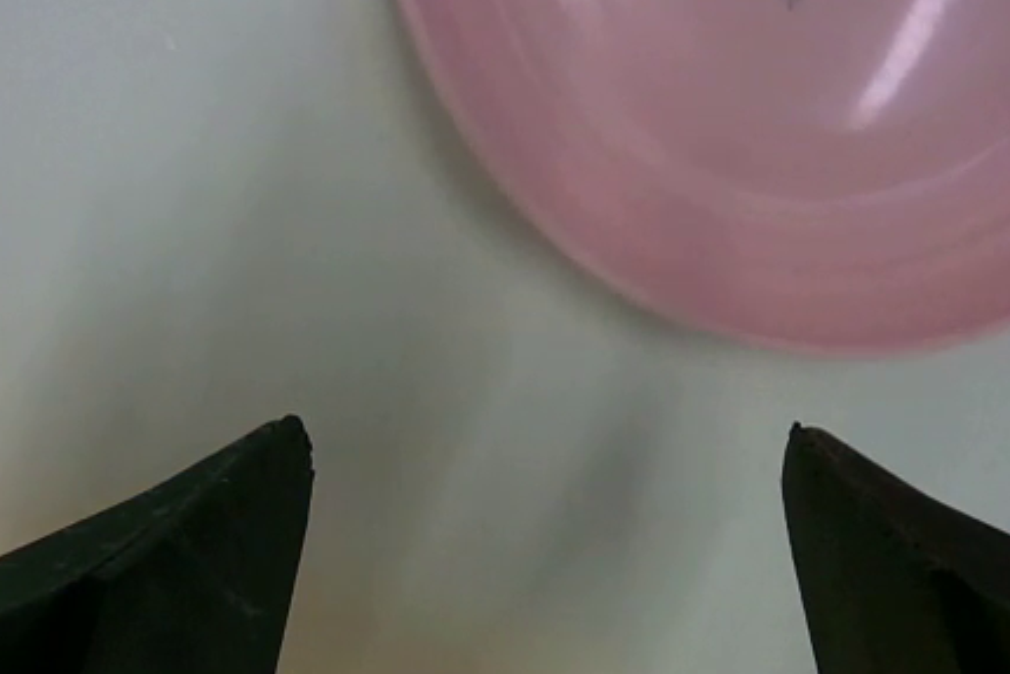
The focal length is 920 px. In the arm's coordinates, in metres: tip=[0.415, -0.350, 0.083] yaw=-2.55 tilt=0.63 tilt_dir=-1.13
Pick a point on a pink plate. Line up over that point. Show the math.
Pink plate: at (820, 29)
Going straight down, the gripper lands at: (531, 342)
Error right in the image ≈ 0.064 m
Error up in the image ≈ 0.068 m
Image right, in the arm's axes = (cos(yaw), sin(yaw)) = (cos(-2.55), sin(-2.55)) = (-0.830, -0.558)
Image up, in the arm's axes = (-sin(yaw), cos(yaw)) = (0.558, -0.830)
Move = error right · image right + error up · image up = 0.064 · (-0.830, -0.558) + 0.068 · (0.558, -0.830) = (-0.015, -0.092) m
Goal = tip + move = (0.415, -0.350) + (-0.015, -0.092) = (0.400, -0.442) m
Distance to move = √((-0.015)² + (-0.092)²) = 0.093 m
Lined up before moving (within 0.02 m)? 0.093 ≥ 0.02, so no
